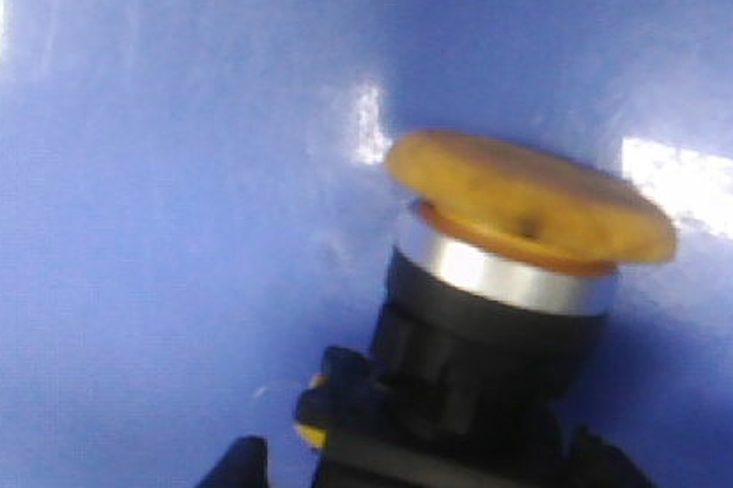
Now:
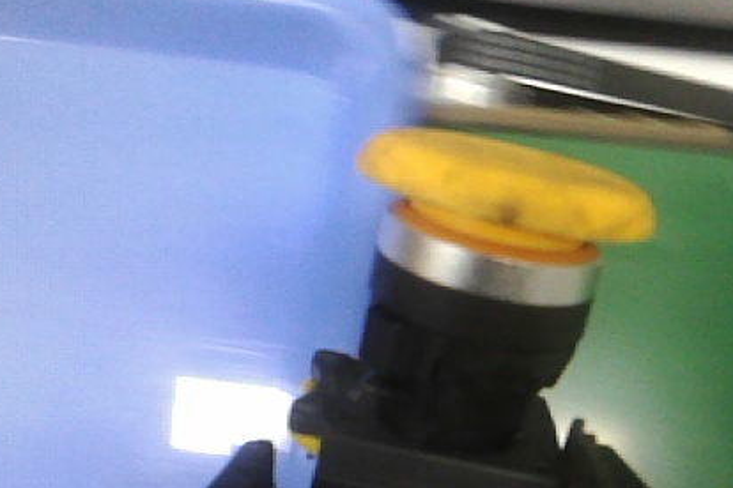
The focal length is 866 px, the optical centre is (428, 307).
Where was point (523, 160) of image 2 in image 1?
moved
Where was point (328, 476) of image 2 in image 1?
on the gripper
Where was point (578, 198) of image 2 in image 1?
moved
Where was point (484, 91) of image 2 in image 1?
out of view
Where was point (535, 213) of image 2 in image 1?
moved
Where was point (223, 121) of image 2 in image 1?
out of view
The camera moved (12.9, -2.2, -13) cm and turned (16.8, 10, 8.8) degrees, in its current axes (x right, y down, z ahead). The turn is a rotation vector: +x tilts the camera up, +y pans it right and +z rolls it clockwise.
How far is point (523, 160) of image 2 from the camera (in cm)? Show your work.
Match in image 1: it moved, so can't triangulate
Estimated depth ≈ 11.1 cm
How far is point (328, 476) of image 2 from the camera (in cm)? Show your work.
Match in image 1: it moves with the camera, so can't triangulate
Estimated depth ≈ 10.6 cm
